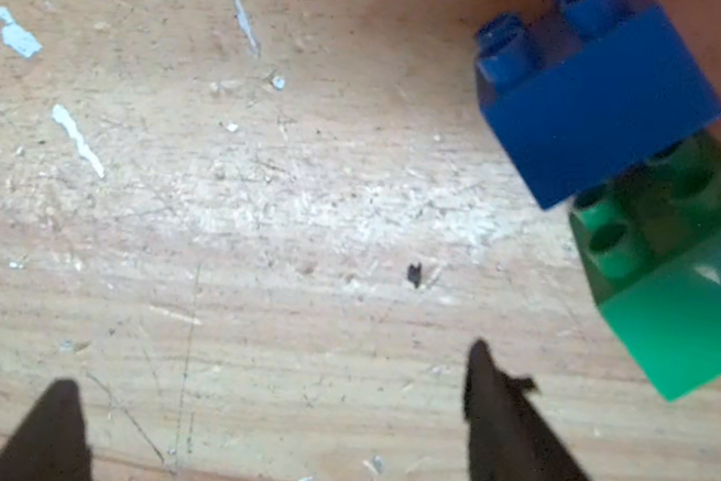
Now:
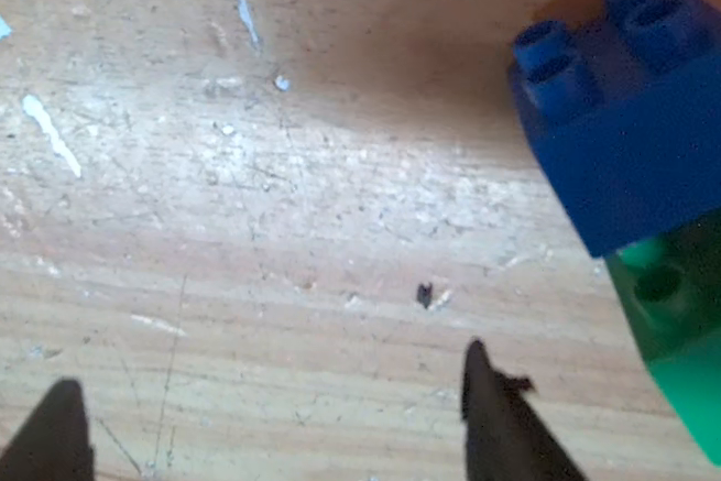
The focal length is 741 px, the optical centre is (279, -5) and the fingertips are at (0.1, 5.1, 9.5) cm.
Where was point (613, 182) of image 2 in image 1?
[553, 139]
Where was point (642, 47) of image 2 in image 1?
[574, 21]
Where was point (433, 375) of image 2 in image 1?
[427, 352]
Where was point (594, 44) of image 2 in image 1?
[542, 26]
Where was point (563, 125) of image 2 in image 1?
[509, 92]
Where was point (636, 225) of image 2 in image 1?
[576, 176]
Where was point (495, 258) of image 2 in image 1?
[477, 236]
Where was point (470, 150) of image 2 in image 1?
[448, 136]
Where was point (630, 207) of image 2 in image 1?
[569, 160]
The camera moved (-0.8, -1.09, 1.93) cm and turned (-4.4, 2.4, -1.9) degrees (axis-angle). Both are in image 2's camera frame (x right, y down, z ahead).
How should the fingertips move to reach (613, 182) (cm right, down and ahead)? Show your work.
In image 1: (553, 139)
Lens distortion: small
With the camera's turn undone = (553, 139) rotated by (4.4, -2.4, 1.9) degrees = (511, 87)
Parallax in x = 511 - 613 = -102 px
Pixels from centre = 511 - 279 = 232 px
Depth = (focal length * move right - pixels from centre * move ahead) / parallax = (741 * (-0.8) - 232 * 1.93) / (-102) = (-592.8 - 447.76) / (-102) = -1040.56 / (-102) = 10.2 cm
Right of the camera: about 4.6 cm
Down from the camera: about 2.4 cm
Offset = (right, down, depth) - fingertips = (4.6, 2.4, 10.2) - (0.1, 5.1, 9.5) = (4.5, -2.7, 0.7) cm
Between the fingers? no
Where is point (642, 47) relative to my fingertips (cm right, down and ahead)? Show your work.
In image 1: (574, 21)
Lens distortion: small
With the camera's turn undone = (574, 21) rotated by (4.4, -2.4, 1.9) degrees = (538, -27)
Parallax in x = 538 - 642 = -104 px
Pixels from centre = 538 - 279 = 259 px
Depth = (focal length * move right - pixels from centre * move ahead) / parallax = (741 * (-0.8) - 259 * 1.93) / (-104) = (-592.8 - 499.87) / (-104) = -1092.67 / (-104) = 10.5 cm
Right of the camera = (x - centre x) * depth / focal length = (642 - 279) * 10.5 / 741 = 5.1 cm
Down from the camera = (y - centre y) * depth / focal length = (47 - (-5)) * 10.5 / 741 = 0.7 cm
Offset = (right, down, depth) - fingertips = (5.1, 0.7, 10.5) - (0.1, 5.1, 9.5) = (5.0, -4.4, 1.0) cm
Between the fingers? no
